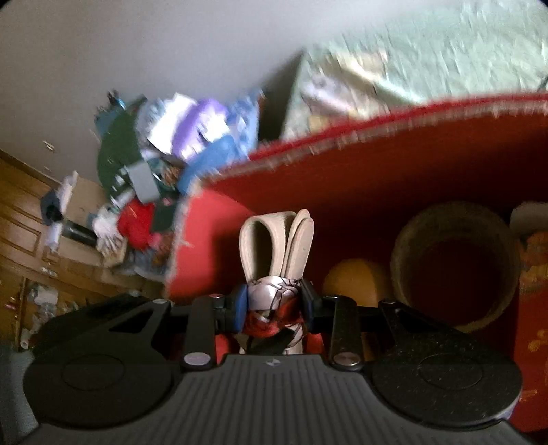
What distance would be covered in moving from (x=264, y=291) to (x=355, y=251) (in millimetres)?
128

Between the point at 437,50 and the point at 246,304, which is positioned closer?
the point at 246,304

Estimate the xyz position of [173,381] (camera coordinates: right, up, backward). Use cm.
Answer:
(-2.2, -3.6, -4.6)

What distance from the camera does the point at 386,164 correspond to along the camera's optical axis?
122 mm

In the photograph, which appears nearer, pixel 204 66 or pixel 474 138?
pixel 474 138

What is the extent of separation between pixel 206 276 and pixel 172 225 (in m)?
0.349

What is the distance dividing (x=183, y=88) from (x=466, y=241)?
0.718 meters

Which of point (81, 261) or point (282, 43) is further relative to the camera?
point (81, 261)

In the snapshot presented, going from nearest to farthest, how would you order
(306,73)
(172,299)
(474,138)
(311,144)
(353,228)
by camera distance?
(474,138) < (311,144) < (172,299) < (353,228) < (306,73)

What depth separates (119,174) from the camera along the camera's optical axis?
0.537m

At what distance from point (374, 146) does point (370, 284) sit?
86 millimetres

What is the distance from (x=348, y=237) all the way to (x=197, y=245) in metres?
0.134

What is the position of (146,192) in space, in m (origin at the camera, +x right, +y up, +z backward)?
(-0.261, 0.061, -0.473)

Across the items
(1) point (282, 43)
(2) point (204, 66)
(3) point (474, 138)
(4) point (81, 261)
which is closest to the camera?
(3) point (474, 138)

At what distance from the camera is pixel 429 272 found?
0.169 m

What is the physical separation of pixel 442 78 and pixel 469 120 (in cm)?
23.0

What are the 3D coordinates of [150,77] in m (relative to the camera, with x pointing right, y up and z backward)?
(-0.348, 0.407, -0.576)

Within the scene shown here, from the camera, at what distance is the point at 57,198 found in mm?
830

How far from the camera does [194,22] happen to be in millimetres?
411

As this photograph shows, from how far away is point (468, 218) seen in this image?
5.12 inches

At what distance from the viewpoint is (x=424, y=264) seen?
0.570 feet

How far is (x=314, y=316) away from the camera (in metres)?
0.095

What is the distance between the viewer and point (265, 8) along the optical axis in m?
0.368
